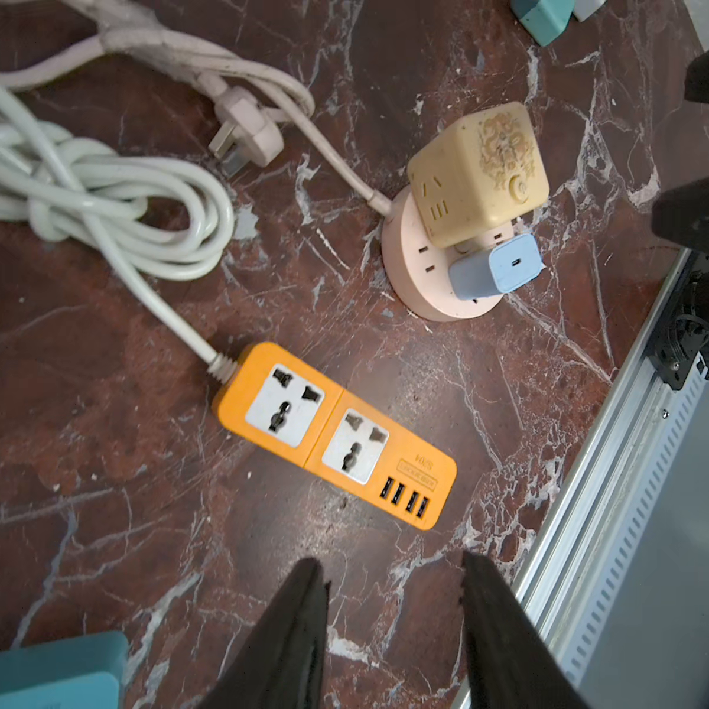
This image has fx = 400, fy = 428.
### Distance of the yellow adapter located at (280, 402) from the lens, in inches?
Approximately 8.7in.

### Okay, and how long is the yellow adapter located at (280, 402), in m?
Roughly 0.156m.

